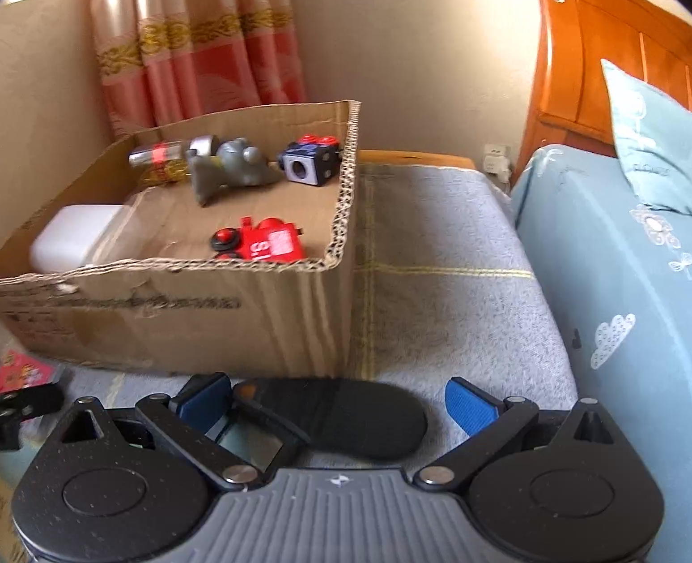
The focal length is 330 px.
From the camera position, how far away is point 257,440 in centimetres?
12.8

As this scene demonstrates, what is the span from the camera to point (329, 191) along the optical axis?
0.263 metres

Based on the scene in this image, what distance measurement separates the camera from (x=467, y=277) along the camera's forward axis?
21.2 centimetres

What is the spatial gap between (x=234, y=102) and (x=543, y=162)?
739mm

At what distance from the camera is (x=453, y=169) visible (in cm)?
32.2

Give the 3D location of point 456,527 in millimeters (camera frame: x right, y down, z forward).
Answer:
(18, 39, 40)

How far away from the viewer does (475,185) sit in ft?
0.985

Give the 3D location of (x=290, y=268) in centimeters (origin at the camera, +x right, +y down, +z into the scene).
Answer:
(-1.7, -0.4, 10.2)

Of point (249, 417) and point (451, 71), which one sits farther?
point (451, 71)

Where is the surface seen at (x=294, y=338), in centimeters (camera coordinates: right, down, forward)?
(-2.0, 2.2, 12.6)

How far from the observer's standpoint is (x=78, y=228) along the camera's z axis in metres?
0.172

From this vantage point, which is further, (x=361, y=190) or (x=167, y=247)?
(x=361, y=190)

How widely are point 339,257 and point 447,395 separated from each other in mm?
68

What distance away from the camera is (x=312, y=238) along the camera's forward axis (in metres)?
0.225

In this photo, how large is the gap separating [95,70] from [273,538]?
63.9 centimetres

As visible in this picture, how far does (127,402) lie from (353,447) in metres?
0.131

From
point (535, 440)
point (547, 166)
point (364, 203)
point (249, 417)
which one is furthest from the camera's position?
point (547, 166)

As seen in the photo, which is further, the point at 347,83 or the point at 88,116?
the point at 347,83

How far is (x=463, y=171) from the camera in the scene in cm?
32.0

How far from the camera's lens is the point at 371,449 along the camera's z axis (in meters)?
0.113

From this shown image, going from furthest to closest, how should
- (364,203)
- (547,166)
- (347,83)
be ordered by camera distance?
(347,83), (547,166), (364,203)

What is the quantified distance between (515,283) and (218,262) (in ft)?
0.622

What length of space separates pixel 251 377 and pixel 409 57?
0.964 metres
